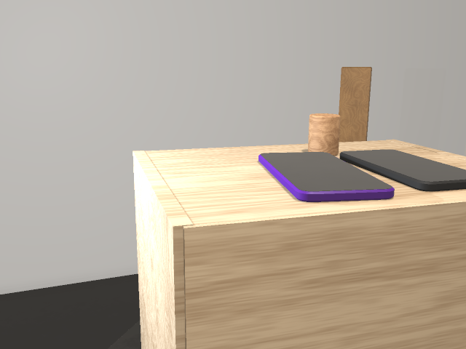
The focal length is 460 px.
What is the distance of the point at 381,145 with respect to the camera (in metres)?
0.59

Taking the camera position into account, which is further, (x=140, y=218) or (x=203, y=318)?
(x=140, y=218)

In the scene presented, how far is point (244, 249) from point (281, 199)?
2.49 inches

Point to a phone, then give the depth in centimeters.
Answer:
[323,177], 38.4 centimeters

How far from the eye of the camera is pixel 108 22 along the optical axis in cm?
270.1

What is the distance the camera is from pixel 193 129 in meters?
3.03

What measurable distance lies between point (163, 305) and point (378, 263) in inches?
6.42

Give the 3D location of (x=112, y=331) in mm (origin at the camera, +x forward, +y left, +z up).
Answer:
(2421, 627, -821)

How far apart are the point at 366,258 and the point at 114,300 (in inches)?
103.53

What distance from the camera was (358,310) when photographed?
0.34m

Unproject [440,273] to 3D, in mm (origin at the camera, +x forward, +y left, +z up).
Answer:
(355, -158, -75)

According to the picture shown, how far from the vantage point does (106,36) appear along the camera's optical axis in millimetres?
2715

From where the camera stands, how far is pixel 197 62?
2.94 metres

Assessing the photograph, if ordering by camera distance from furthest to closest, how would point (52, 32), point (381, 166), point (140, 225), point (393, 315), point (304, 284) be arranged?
point (52, 32), point (140, 225), point (381, 166), point (393, 315), point (304, 284)

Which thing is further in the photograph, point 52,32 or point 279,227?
point 52,32

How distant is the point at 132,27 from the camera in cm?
275.6

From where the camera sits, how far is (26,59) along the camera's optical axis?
8.494ft

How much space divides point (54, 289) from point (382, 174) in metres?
2.83
